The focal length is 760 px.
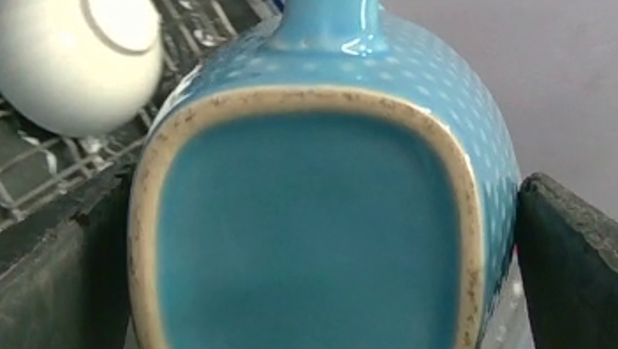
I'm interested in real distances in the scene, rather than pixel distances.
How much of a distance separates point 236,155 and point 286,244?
0.046ft

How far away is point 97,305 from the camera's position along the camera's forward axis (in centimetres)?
12.1

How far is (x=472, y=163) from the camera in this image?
0.104 meters

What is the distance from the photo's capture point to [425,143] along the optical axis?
10.2 centimetres

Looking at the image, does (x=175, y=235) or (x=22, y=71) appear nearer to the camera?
(x=175, y=235)

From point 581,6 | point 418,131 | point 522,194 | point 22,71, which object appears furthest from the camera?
point 581,6

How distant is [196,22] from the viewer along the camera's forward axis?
24.73 inches

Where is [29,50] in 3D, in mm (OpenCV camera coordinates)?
(-163, -73, 447)

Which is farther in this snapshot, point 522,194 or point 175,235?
point 522,194

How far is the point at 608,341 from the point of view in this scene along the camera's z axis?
0.323 ft

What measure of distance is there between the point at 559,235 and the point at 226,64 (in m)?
0.057

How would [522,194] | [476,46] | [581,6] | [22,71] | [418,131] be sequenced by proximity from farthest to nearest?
[476,46], [581,6], [22,71], [522,194], [418,131]

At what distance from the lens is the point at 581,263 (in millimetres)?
108

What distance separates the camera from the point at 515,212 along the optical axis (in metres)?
0.131

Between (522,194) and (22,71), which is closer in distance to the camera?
(522,194)

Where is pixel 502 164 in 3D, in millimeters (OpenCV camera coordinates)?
(32, -2, 126)

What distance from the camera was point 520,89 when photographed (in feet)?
2.629

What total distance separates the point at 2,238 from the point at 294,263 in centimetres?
4.0

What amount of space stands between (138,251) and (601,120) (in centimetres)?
74.4

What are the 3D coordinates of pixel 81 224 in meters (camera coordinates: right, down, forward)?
(-0.033, 0.007, 0.115)

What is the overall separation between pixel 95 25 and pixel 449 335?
1.276ft

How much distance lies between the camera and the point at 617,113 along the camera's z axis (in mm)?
762

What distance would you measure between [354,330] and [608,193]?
0.764m
